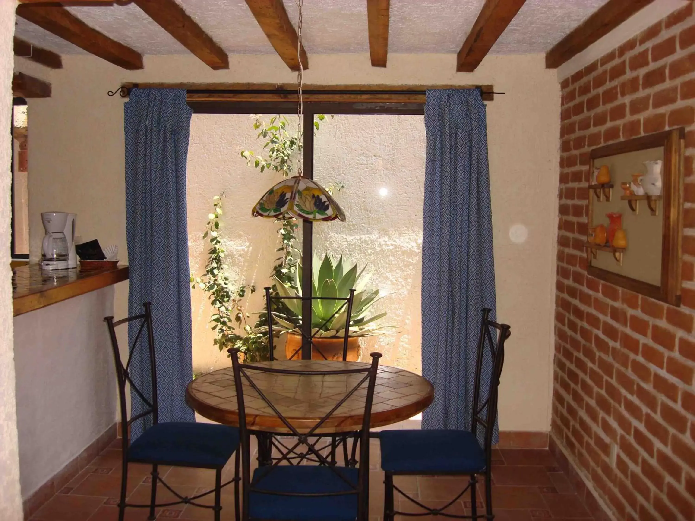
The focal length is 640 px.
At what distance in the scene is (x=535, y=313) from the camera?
152 inches

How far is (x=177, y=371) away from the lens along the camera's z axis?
3.80 metres

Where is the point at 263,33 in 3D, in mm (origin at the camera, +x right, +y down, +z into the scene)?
(-438, -1177, 3336)

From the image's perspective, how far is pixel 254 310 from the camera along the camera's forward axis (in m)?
5.03

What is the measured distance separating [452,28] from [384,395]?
1841 mm

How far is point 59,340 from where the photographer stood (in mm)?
3299

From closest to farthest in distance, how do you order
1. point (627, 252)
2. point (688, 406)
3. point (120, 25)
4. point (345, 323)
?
point (688, 406), point (627, 252), point (120, 25), point (345, 323)

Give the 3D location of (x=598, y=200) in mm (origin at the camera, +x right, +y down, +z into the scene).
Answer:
(1183, -281, 3031)

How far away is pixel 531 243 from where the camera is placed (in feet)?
12.5

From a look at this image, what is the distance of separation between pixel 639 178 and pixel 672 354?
0.70 metres

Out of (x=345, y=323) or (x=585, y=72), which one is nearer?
(x=585, y=72)

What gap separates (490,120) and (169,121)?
187 centimetres

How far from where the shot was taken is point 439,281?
370 cm

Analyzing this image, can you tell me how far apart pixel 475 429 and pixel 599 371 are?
0.66 meters

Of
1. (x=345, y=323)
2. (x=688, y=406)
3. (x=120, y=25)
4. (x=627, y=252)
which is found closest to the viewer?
(x=688, y=406)

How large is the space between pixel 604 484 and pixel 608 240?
43.5 inches

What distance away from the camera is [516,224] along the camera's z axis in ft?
12.5

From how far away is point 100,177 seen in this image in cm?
391

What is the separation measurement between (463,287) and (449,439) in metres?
1.14

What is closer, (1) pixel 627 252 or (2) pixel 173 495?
(1) pixel 627 252

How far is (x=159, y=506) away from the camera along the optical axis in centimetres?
303

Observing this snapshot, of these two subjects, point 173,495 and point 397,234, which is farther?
point 397,234

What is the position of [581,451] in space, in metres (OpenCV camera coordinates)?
(1.19, 0.97, 3.27)
